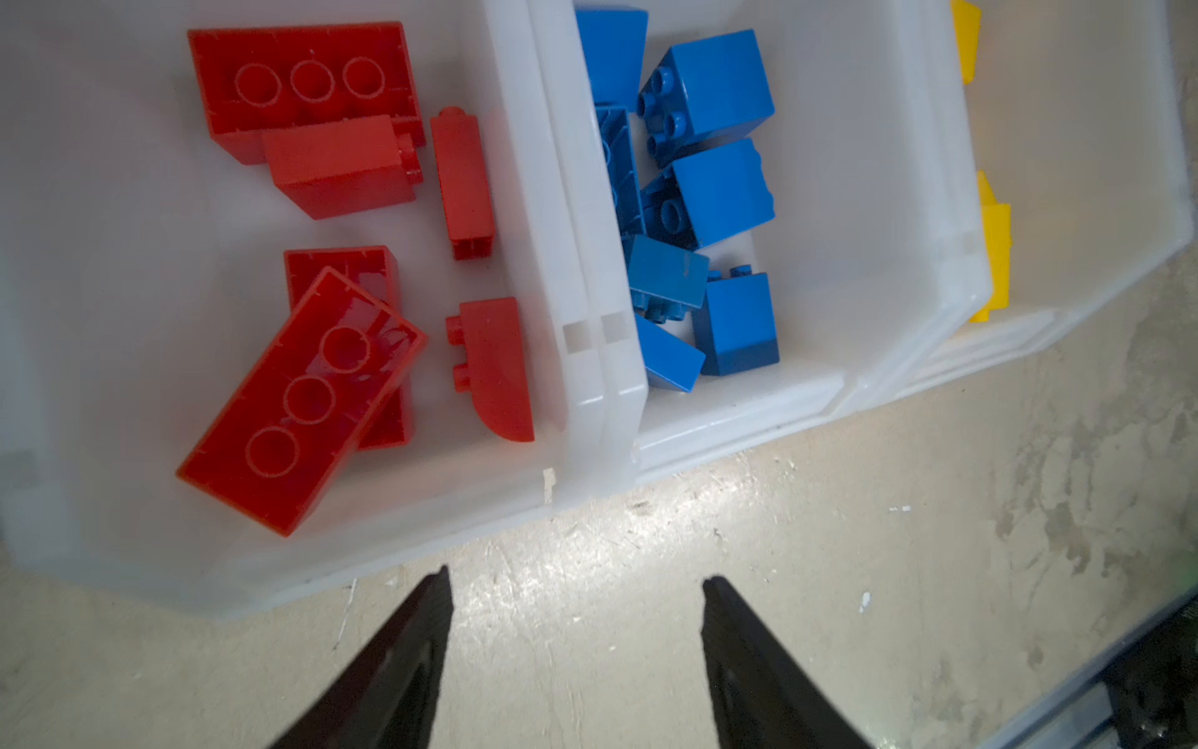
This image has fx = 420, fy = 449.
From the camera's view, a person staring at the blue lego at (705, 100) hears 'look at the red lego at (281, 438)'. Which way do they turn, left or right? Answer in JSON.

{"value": "left"}

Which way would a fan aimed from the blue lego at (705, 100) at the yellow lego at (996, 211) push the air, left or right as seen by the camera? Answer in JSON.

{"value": "right"}

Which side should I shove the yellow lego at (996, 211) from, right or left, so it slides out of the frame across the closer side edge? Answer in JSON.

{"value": "left"}

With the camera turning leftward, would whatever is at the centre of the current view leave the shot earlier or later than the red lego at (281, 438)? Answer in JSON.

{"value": "earlier"}

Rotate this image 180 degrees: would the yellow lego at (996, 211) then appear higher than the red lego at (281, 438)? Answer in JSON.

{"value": "no"}

